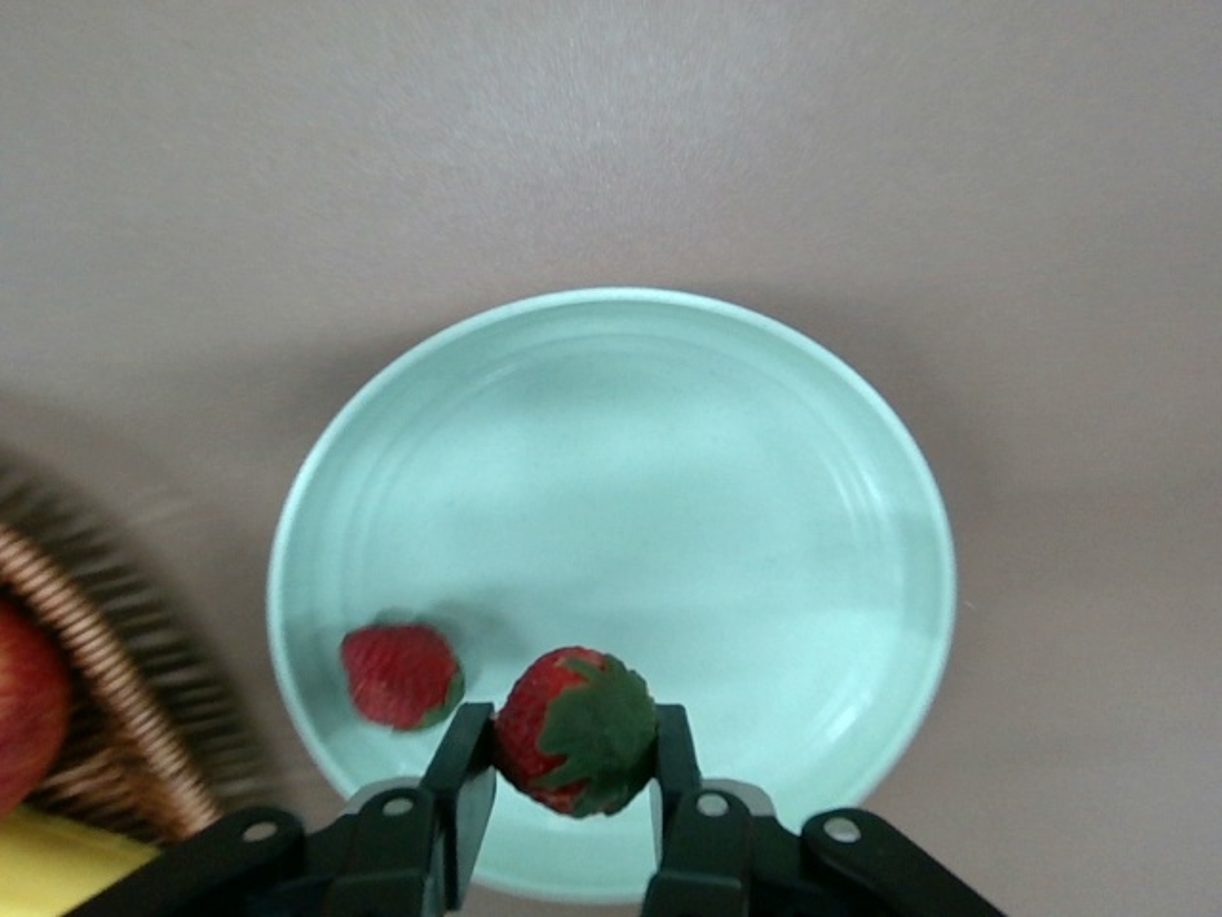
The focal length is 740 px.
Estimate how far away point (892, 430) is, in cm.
20.2
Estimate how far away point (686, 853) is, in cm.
10.3
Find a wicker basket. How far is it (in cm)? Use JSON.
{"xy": [115, 677], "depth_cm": 20.0}
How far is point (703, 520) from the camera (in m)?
0.230
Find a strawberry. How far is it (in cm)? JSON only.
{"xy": [577, 730], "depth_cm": 14.0}
